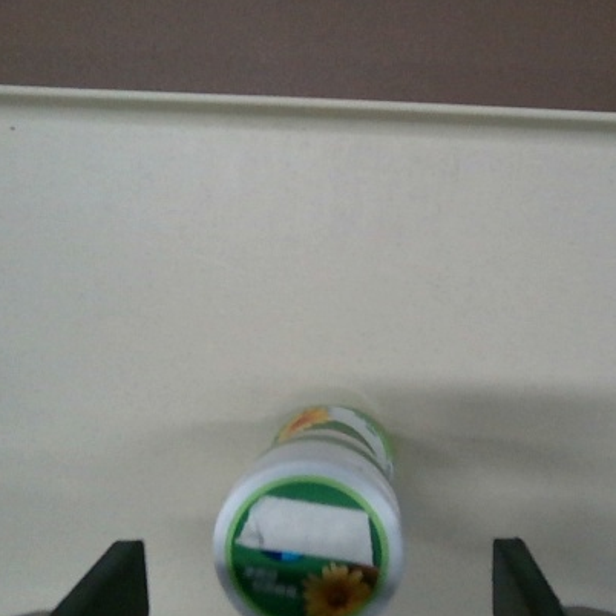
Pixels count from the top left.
<question>My fingers vs the cream tray near (x=596, y=279): how far apart, left to right?</question>
<answer>Right: 104 millimeters</answer>
<question>Lateral offset, tool tip to the green gum near (x=308, y=540)?</question>
<answer>Left: 4 millimeters</answer>
<question>Determine if the end effector, advanced 60 millimeters along its pointing direction, would still be short of the cream tray near (x=596, y=279).</question>
<answer>Yep</answer>
<question>Guess how far the green gum near (x=308, y=540) is from the lens.</question>
<answer>163 millimeters</answer>
